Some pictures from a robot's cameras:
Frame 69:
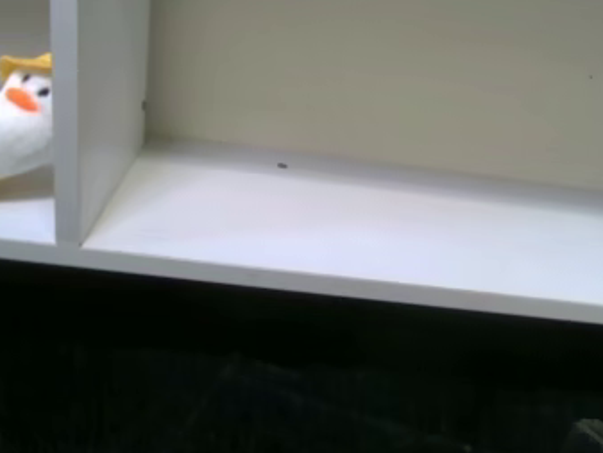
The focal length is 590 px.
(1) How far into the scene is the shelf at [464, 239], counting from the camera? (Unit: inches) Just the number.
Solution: 14.8
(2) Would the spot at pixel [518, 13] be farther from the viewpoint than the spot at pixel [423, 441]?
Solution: yes
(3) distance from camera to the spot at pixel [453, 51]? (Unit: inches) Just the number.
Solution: 17.7
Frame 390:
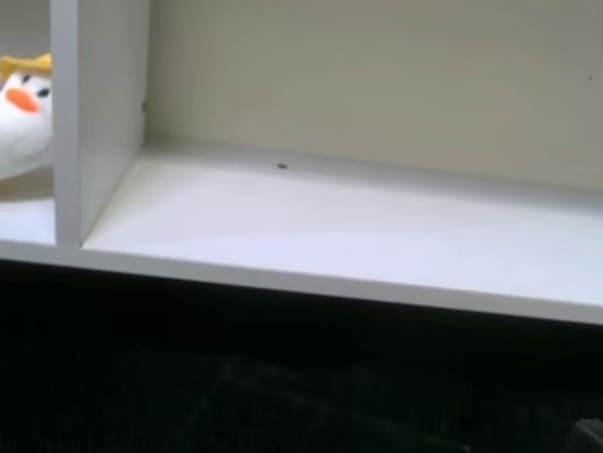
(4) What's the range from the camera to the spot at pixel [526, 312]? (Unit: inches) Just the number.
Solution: 12.8
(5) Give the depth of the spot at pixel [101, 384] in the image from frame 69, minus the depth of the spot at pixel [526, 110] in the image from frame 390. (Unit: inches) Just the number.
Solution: -5.5
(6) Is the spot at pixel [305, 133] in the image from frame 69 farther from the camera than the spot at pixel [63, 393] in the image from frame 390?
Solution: yes
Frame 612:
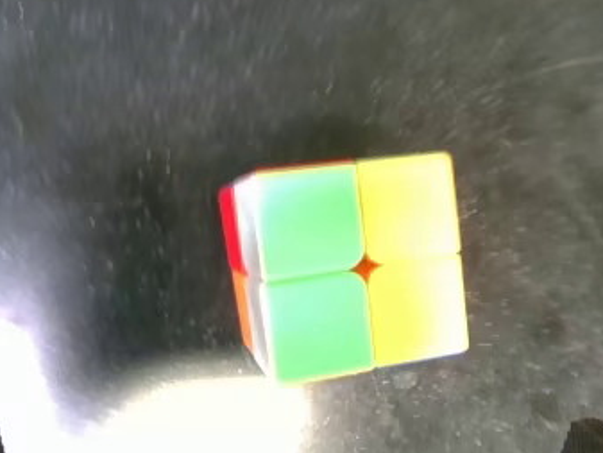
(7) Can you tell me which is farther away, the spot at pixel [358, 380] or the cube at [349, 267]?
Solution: spot at pixel [358, 380]
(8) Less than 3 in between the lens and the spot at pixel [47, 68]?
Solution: no
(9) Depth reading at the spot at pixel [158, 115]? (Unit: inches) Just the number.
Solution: 7.0
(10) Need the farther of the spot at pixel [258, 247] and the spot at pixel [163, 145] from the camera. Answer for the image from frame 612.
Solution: spot at pixel [163, 145]
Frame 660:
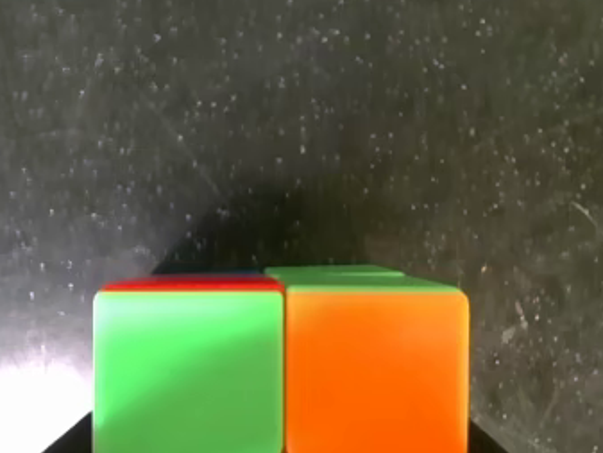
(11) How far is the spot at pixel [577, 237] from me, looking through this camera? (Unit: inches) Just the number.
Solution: 5.4
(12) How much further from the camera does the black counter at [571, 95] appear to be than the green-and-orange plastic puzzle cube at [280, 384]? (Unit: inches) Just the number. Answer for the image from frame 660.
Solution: 2.4
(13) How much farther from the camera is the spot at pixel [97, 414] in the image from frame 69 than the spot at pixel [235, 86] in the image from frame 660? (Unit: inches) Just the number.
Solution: 7.2
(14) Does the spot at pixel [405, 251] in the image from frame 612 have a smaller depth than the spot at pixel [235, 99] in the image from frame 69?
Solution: yes
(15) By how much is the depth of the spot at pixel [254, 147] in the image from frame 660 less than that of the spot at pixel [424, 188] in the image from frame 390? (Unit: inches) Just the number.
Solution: 12.5
